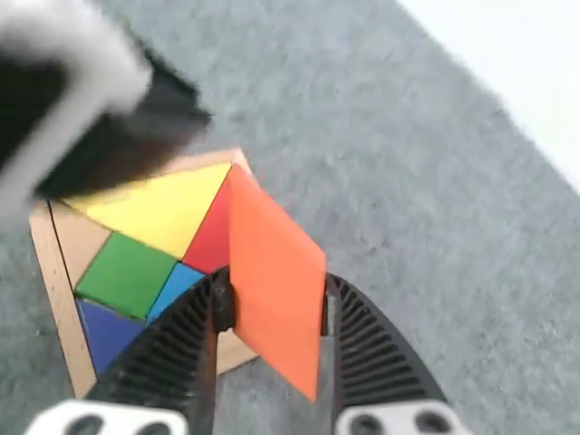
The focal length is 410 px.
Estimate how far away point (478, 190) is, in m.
0.329
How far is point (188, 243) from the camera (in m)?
0.219
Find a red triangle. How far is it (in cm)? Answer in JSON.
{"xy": [206, 256], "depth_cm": 22.0}
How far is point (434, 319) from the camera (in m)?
0.263
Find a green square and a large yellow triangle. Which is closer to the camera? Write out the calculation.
Green square: pixel (125, 276), depth ≈ 20.2 cm
Large yellow triangle: pixel (159, 210), depth ≈ 22.2 cm
Depths: 20.2 < 22.2
Closer to the camera: green square
